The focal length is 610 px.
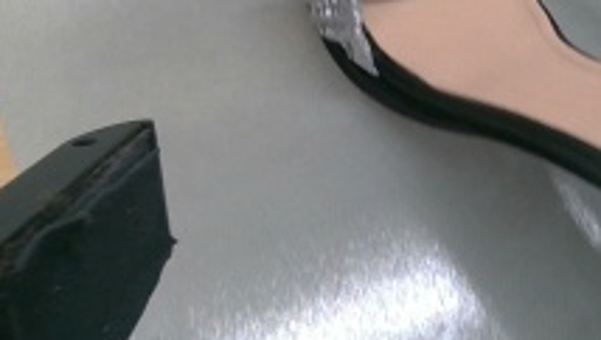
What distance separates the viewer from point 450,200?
169 millimetres

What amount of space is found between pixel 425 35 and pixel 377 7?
1.8cm

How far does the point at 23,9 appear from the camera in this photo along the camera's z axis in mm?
184

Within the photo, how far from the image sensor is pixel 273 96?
18.1 centimetres

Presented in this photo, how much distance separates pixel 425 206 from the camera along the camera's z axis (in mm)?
167

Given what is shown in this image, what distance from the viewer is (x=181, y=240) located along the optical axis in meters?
0.151

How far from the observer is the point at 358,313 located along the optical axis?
147 mm

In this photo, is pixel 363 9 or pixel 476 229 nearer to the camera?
pixel 476 229

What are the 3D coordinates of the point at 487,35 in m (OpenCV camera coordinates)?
(0.062, -0.045, 0.195)

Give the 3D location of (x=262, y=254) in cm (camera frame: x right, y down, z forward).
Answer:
(-0.8, 2.0, 15.2)

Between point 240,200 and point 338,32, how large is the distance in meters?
0.059

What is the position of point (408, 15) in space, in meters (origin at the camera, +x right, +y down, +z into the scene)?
(0.035, -0.050, 0.194)

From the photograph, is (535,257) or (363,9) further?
(363,9)

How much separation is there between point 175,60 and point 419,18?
0.253 ft

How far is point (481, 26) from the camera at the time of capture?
197 mm

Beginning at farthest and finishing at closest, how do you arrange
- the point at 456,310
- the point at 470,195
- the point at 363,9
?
the point at 363,9 → the point at 470,195 → the point at 456,310

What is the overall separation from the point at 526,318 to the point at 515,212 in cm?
3.2

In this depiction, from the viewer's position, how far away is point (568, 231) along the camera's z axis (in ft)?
0.555

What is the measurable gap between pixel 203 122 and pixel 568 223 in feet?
0.356

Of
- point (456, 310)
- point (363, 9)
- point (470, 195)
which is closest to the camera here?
point (456, 310)

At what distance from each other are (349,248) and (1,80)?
0.323 feet

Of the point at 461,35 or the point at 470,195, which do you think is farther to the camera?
the point at 461,35

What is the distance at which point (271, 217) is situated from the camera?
6.24 inches
